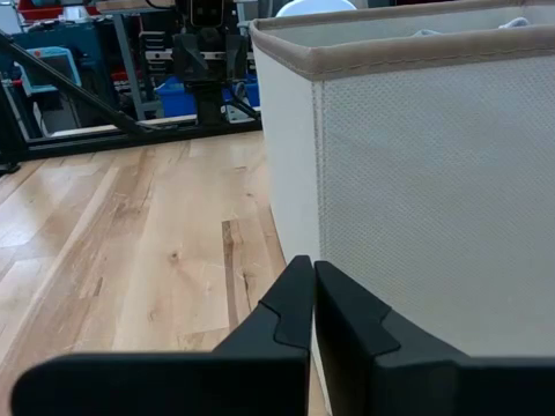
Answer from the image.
### For pixel (236, 338) and pixel (193, 320), whose distance to the camera is larger?
Pixel (193, 320).

### Between pixel (523, 66) and pixel (397, 274), which is nearer the lens?
Pixel (523, 66).

### Can you tell if pixel (390, 50) is more than 20cm away from the camera? Answer yes or no.
No.

### I want to know how far pixel (325, 161) is from the camera. Use cm.
13.8cm.

### Report the depth value at pixel (175, 61). Use cm.
50.5cm.

### What's the as-the-crow-flies distance from pixel (236, 338) to pixel (193, 320) (cm)?
26.0cm.

